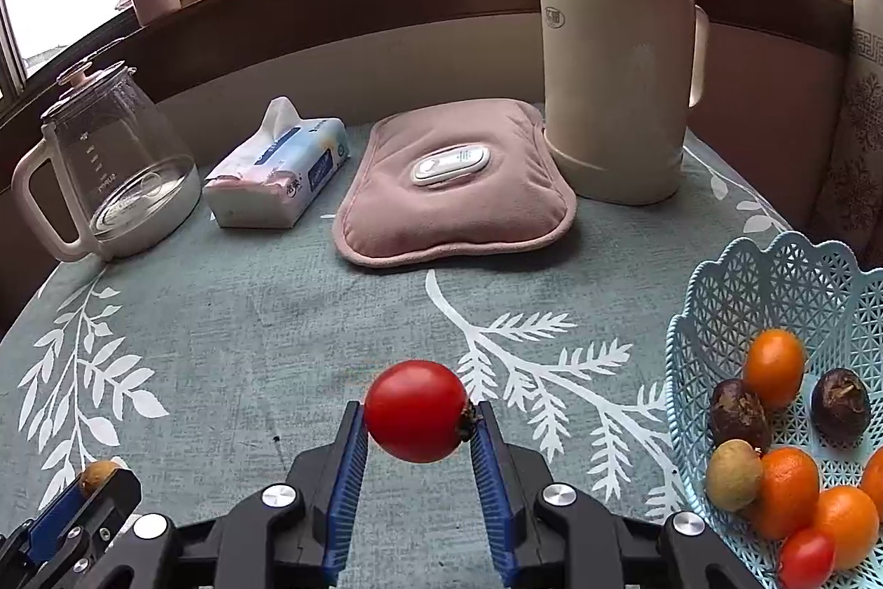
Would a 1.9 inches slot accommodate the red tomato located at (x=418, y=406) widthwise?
Yes

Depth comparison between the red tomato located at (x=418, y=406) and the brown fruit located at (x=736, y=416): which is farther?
The brown fruit, I'd say.

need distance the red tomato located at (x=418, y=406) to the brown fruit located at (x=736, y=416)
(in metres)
Best guess: 0.140 metres.

